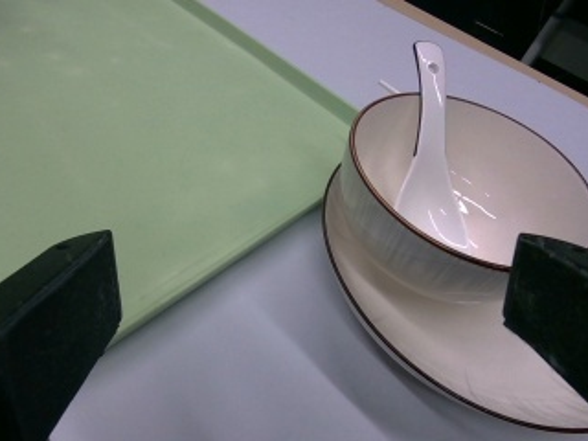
Prompt: Find the distance between the white bowl located at x=440, y=248 and the white spoon located at x=429, y=157. A rough figure will do.
Response: 8 cm

Prompt: Compared with the white bowl located at x=440, y=248, is the white plate located at x=456, y=353 closer to the camera? True or false?
Response: False

Prompt: Depth reading at the white spoon located at x=429, y=157? A rough figure will do.
Response: 22 cm

Prompt: how far away is the spot at pixel x=350, y=175 from the white plate located at x=456, y=353
A rough figure will do.
Response: 10 cm

Prompt: More than 30 cm between the camera and the spot at pixel x=484, y=326? True or false?
Response: False

Prompt: Estimate the distance between the camera and the spot at pixel x=452, y=407. A rough figure will do.
Response: 19 cm

